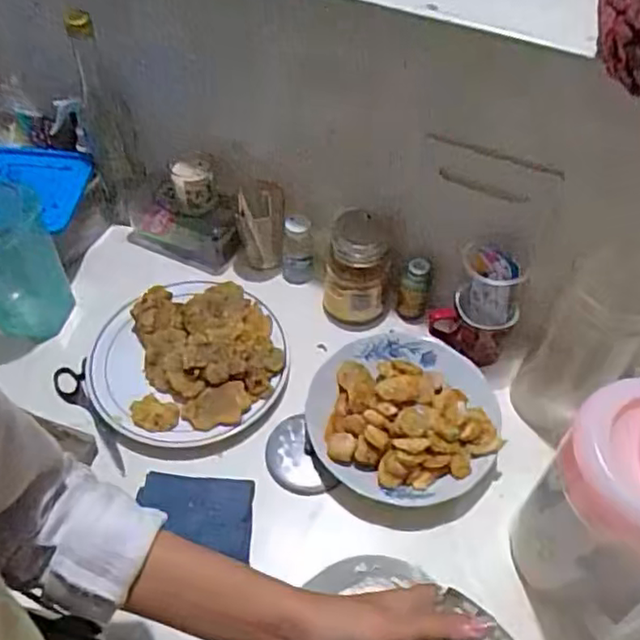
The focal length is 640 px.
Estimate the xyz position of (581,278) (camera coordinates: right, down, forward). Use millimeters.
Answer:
(274, -44, 668)

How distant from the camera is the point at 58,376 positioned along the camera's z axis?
2.382 ft

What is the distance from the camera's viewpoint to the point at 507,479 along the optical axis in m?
0.672

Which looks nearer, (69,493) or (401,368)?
(69,493)

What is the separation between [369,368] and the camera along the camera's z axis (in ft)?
2.307

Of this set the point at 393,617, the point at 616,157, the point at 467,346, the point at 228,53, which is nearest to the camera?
the point at 393,617

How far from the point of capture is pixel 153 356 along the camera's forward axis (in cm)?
70.9

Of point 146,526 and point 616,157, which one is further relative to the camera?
point 616,157

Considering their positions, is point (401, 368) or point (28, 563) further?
point (401, 368)

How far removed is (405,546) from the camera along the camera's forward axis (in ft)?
2.061

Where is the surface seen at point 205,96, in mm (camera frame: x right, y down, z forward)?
(-127, -248, 705)

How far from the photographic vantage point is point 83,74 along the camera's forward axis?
0.735 metres

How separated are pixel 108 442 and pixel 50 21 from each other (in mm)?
471

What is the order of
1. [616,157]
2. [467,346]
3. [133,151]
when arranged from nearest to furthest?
[616,157]
[467,346]
[133,151]

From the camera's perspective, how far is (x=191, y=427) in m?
0.675

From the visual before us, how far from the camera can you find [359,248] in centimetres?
68.8

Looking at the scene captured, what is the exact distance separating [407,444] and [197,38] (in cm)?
46.2

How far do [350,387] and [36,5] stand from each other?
21.50 inches

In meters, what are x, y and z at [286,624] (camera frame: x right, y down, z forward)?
(-0.020, 0.181, 0.379)

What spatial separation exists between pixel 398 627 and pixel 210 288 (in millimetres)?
485

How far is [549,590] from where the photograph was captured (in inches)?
22.57

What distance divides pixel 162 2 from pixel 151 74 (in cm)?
9.5

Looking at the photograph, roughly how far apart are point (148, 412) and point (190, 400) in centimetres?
4.5
